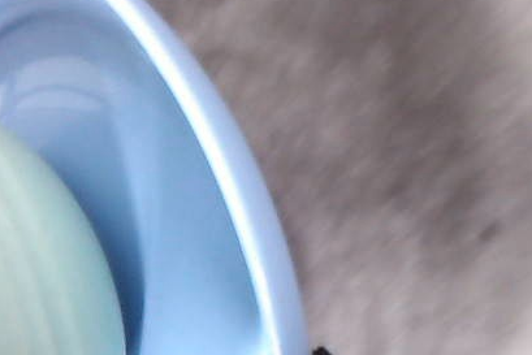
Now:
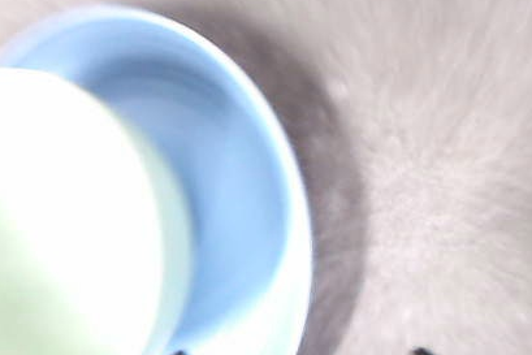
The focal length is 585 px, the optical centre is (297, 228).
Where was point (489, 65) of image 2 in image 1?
out of view
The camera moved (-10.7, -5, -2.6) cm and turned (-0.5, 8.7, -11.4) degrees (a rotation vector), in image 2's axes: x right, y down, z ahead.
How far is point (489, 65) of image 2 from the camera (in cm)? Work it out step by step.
In image 1: out of view, so can't triangulate
Estimated depth ≈ 20.1 cm
